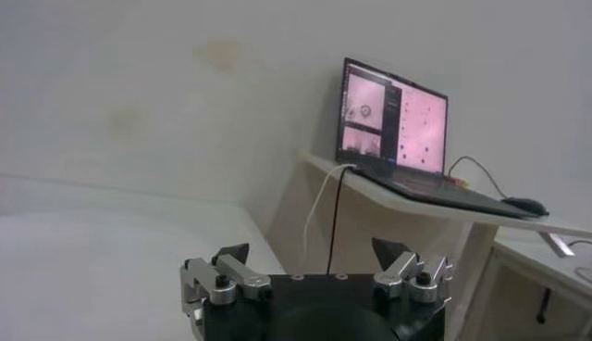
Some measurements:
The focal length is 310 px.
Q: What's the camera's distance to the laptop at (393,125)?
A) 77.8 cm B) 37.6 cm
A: A
